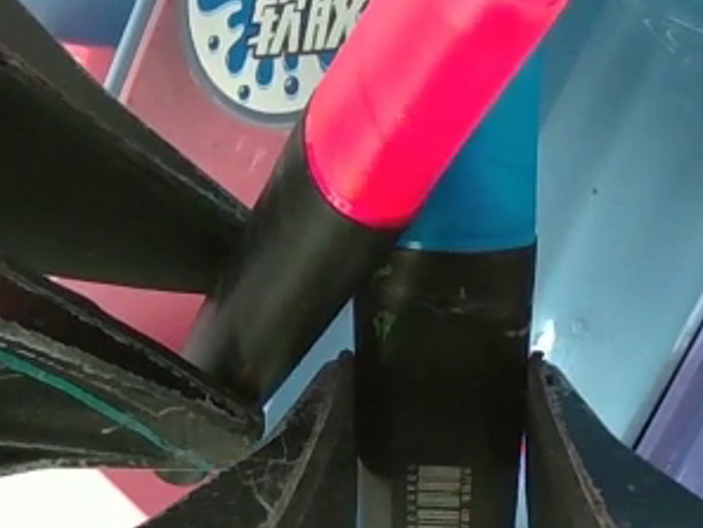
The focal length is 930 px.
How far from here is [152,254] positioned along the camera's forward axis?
14.5cm

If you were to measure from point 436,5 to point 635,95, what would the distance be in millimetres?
153

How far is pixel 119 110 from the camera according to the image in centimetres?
13.2

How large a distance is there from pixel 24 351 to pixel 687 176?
16.5 centimetres

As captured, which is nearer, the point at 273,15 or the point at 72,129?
the point at 72,129

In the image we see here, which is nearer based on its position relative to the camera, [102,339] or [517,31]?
[517,31]

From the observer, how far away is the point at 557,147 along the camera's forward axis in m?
0.240

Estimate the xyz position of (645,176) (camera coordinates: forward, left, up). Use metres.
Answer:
(0.227, -0.074, 0.022)

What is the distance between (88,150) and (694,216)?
0.150 meters

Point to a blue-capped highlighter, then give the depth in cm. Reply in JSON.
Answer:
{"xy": [460, 304], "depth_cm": 12.5}

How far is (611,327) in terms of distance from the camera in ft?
0.761

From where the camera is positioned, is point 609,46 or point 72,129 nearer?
point 72,129

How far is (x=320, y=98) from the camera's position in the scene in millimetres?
106

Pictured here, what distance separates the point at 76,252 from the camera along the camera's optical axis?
0.147 metres

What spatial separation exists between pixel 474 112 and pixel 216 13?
0.130 meters

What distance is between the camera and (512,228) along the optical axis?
4.83 inches

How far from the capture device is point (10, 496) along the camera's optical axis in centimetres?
36.7

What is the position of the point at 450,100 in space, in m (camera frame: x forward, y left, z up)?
(0.095, -0.010, 0.017)
